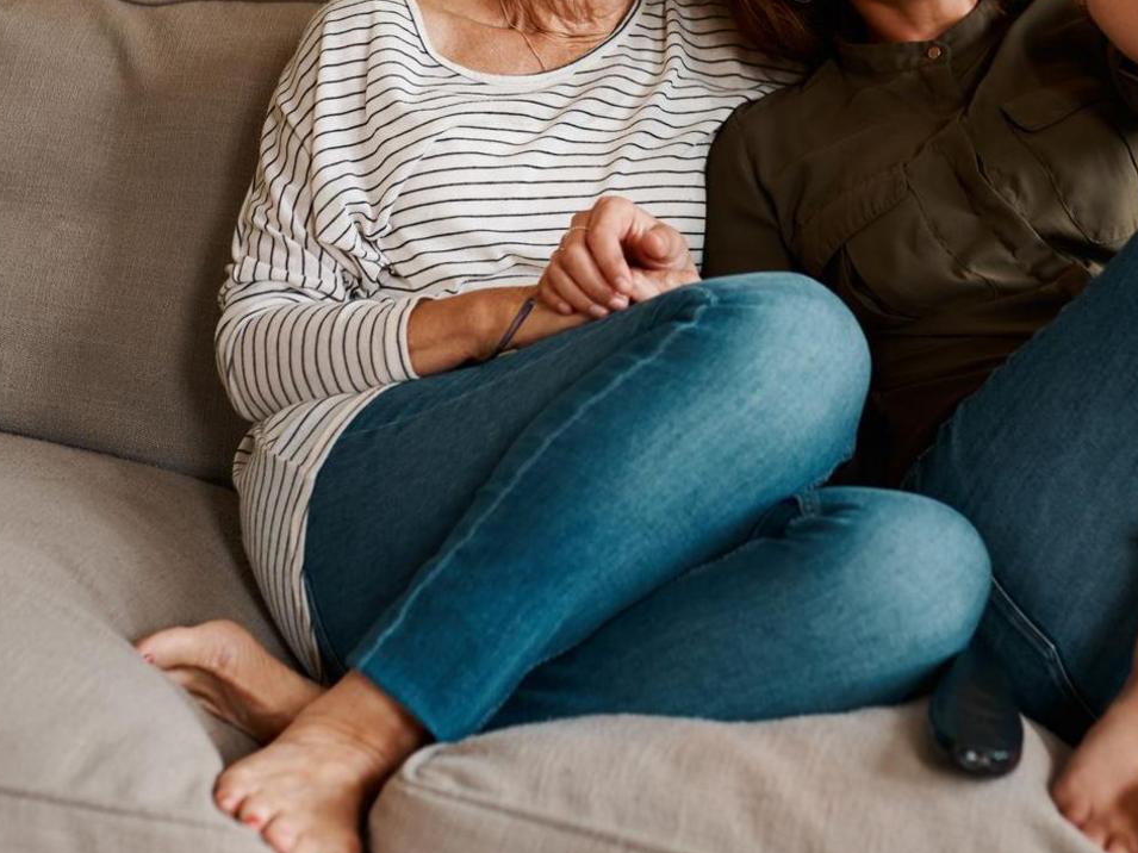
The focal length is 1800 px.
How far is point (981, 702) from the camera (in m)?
1.038
